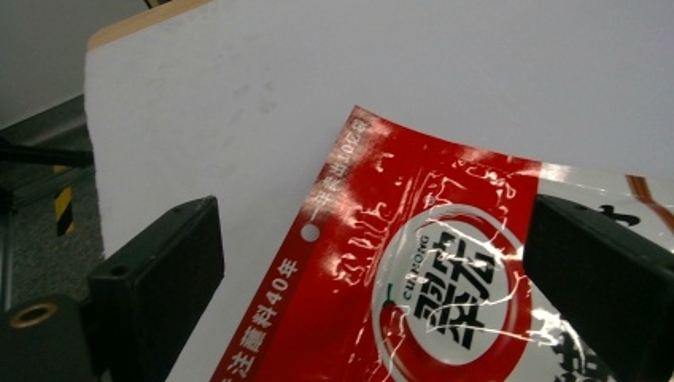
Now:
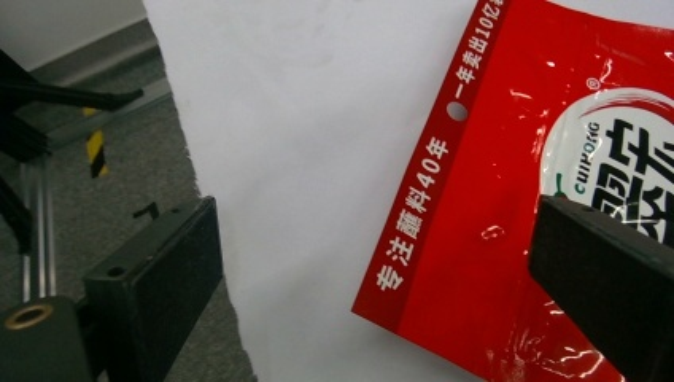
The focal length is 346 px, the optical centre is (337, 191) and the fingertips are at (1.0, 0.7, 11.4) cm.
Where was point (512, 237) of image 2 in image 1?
[341, 345]
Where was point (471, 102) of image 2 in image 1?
[324, 223]
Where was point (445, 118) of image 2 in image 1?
[299, 240]
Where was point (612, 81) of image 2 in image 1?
[444, 198]
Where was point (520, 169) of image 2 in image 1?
[356, 283]
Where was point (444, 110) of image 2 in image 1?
[298, 233]
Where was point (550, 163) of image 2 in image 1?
[384, 275]
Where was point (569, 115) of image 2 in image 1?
[406, 229]
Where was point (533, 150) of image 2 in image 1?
[370, 264]
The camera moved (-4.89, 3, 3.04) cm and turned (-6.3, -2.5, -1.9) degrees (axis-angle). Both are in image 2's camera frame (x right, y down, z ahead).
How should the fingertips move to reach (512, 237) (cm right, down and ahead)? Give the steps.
Same point in image 1: (341, 345)
Lens distortion: small
With the camera's turn undone = (341, 345) rotated by (6.3, 2.5, 1.9) degrees = (351, 302)
Shift in x = 351 − 512 = -161 px
Pixels from centre = 351 − 337 = 14 px
Depth = (focal length × move right − pixels from centre × move ahead) / shift = (346 × (-4.89) − 14 × 3.04) / (-161) = (-1691.94 − 42.56) / (-161) = -1734.5 / (-161) = 10.8 cm
Right of the camera = (x − centre x) × depth / focal length = (512 − 337) × 10.8 / 346 = 5.5 cm
Down from the camera = (y − centre y) × depth / focal length = (237 − 191) × 10.8 / 346 = 1.4 cm
Offset = (right, down, depth) − fingertips = (5.5, 1.4, 10.8) − (1.0, 0.7, 11.4) = (4.5, 0.7, -0.6) cm
Between the fingers? maybe
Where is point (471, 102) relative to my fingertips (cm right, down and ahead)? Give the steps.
Same point in image 1: (324, 223)
Lens distortion: small
With the camera's turn undone = (324, 223) rotated by (6.3, 2.5, 1.9) degrees = (339, 185)
Shift in x = 339 − 471 = -132 px
Pixels from centre = 339 − 337 = 2 px
Depth = (focal length × move right − pixels from centre × move ahead) / shift = (346 × (-4.89) − 2 × 3.04) / (-132) = (-1691.94 − 6.08) / (-132) = -1698.02 / (-132) = 12.9 cm
Right of the camera = (x − centre x) × depth / focal length = (471 − 337) × 12.9 / 346 = 5.0 cm
Down from the camera = (y − centre y) × depth / focal length = (102 − 191) × 12.9 / 346 = -3.3 cm
Offset = (right, down, depth) − fingertips = (5.0, -3.3, 12.9) − (1.0, 0.7, 11.4) = (4.0, -4.0, 1.5) cm
Between the fingers? no
